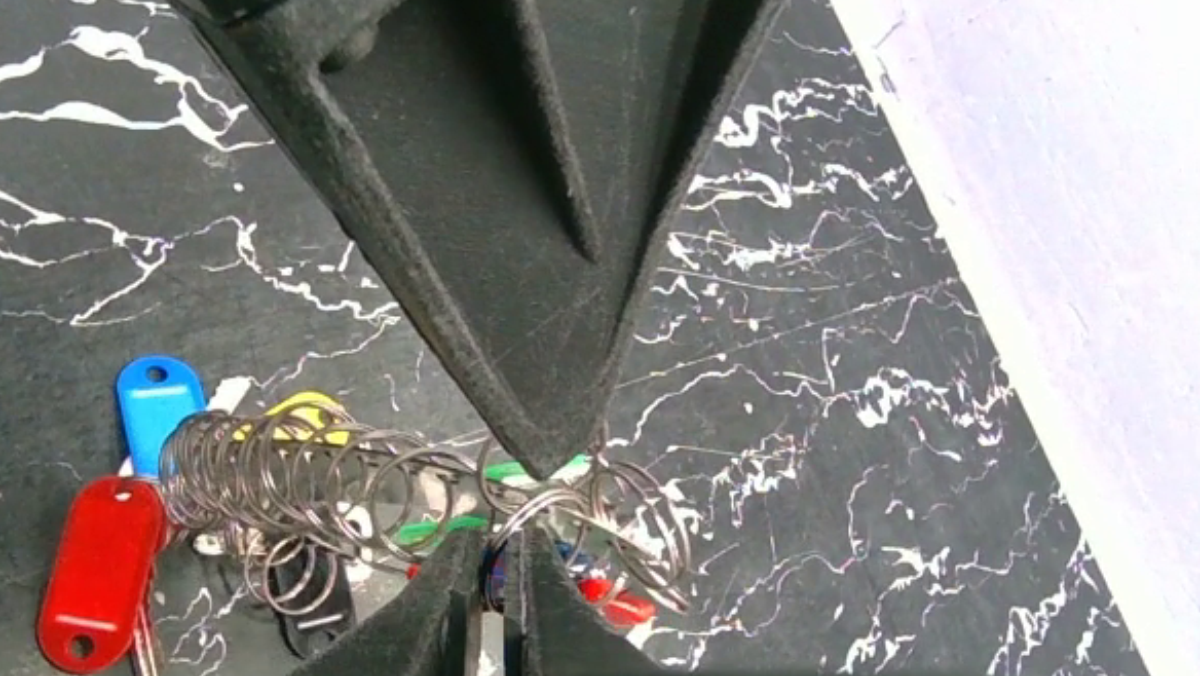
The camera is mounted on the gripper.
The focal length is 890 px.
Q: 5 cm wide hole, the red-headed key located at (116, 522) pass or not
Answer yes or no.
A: Yes.
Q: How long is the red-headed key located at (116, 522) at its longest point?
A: 4.9 cm.
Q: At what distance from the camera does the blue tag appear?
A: 24.7 cm.
